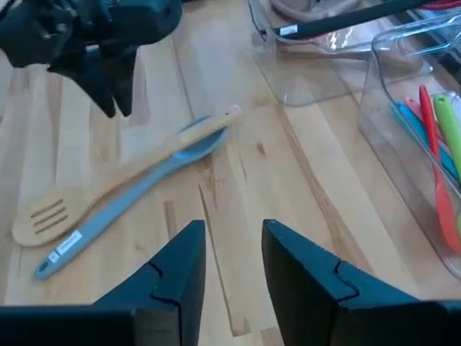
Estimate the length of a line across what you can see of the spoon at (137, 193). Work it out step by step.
Real span ≈ 26.3 cm
Endpoints: (35, 274), (222, 128)
Span in pixels = sqrt((222 - 35)^2 + (274 - 128)^2) = 237 px
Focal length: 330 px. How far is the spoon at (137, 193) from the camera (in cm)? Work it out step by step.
Distance = focal length * real span / span in pixels = 330 * 26.3 / 237 = 36.6 cm
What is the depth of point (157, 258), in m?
0.076
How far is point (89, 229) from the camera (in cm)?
36.8
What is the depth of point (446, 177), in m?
0.332
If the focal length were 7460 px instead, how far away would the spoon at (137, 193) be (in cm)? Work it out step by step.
Distance = focal length * real span / span in pixels = 7460 * 26.3 / 237 = 827.8 cm
